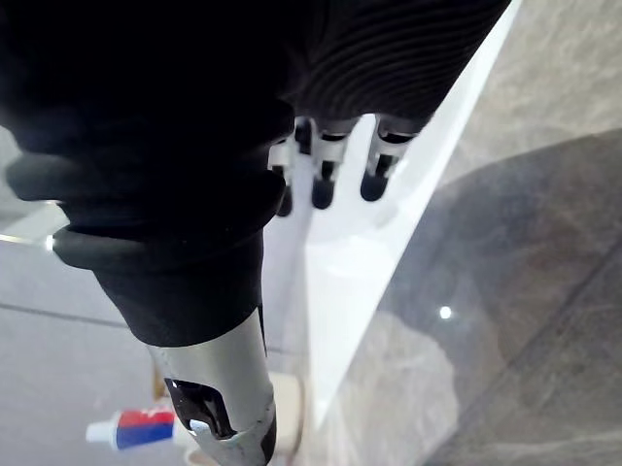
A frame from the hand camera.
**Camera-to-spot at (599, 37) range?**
Close to 2.9 inches.

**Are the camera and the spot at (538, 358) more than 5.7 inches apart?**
No

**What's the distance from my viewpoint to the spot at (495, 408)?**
About 3.8 inches.

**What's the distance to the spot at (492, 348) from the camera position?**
Depth: 3.7 inches.

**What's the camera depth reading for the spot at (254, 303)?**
It's roughly 2.8 inches from the lens.

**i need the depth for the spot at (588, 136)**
That's 2.9 inches.

